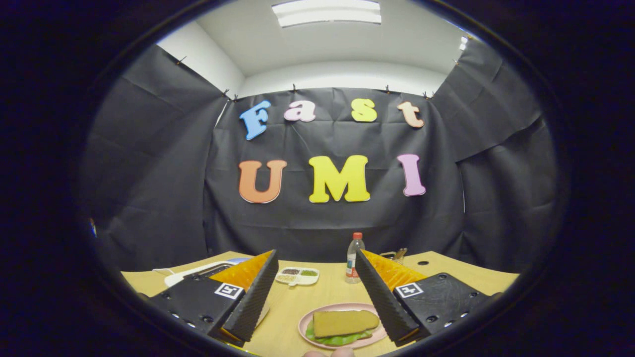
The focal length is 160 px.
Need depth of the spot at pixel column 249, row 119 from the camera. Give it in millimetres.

Somewhere near 1083 mm.

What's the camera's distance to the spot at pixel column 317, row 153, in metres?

The camera is 1.013 m from the spot at pixel column 317, row 153.

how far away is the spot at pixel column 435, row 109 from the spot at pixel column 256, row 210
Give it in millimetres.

My estimate is 1719 mm.

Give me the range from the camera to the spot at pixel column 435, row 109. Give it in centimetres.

Estimated at 101.8 cm.

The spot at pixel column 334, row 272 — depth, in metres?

The spot at pixel column 334, row 272 sits about 0.571 m away.

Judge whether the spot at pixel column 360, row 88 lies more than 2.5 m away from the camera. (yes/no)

no

